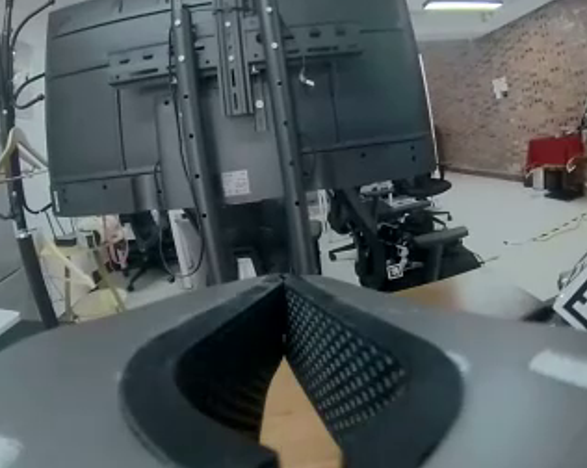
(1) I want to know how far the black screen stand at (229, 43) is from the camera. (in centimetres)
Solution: 53.4 cm
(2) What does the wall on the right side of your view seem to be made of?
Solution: Brick
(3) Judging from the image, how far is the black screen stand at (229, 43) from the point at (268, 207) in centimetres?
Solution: 71.6 cm
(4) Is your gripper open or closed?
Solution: Closed, with the fingertips together
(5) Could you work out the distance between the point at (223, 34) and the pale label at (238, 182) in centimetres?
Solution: 36.8 cm
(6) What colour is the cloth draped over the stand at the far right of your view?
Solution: Red
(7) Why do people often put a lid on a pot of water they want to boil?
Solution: The lid traps heat, so the water boils faster.
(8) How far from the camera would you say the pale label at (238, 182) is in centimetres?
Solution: 68.4 cm
